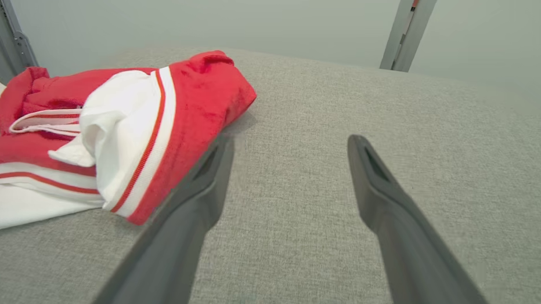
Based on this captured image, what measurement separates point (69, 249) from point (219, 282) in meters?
0.10

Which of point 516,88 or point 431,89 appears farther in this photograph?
point 516,88

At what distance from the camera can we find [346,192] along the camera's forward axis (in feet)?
0.73

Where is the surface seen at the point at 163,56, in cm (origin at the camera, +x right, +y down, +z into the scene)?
(-15.5, -14.0, 41.0)

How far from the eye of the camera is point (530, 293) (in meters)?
0.18

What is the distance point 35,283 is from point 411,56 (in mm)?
783

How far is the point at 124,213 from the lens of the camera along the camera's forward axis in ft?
0.59

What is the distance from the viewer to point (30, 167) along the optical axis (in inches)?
7.81

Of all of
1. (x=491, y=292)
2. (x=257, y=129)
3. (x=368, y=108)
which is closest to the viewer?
(x=491, y=292)

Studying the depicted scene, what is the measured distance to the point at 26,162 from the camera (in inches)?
7.83

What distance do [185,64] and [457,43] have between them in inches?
27.00

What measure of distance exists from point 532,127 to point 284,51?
1.741 ft

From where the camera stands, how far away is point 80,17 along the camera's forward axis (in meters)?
0.70

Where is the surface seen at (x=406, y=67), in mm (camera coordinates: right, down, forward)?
(353, -220, 707)

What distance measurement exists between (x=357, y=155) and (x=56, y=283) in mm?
187

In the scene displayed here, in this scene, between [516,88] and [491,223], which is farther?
[516,88]

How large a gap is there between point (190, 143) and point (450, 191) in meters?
0.21

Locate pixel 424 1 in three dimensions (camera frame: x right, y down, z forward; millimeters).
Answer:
(351, -343, 603)

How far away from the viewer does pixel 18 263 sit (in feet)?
0.58

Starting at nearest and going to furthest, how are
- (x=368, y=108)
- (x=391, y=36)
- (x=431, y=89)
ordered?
(x=368, y=108) < (x=431, y=89) < (x=391, y=36)

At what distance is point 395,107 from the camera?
319mm

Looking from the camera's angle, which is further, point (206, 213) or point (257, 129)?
point (257, 129)

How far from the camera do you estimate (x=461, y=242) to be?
0.20 m
